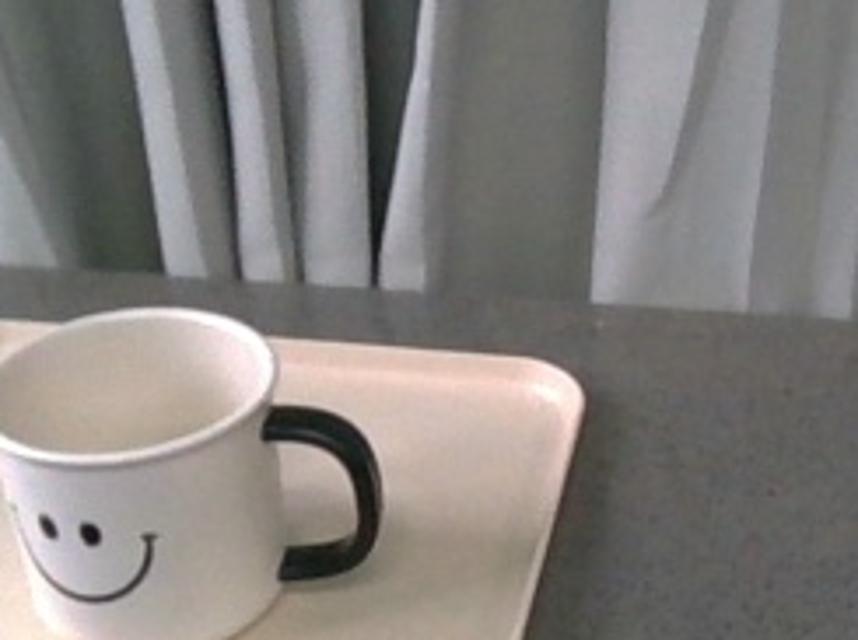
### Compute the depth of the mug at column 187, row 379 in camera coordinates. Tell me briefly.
492 mm or so.

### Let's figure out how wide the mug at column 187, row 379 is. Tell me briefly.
I'd say 106 mm.

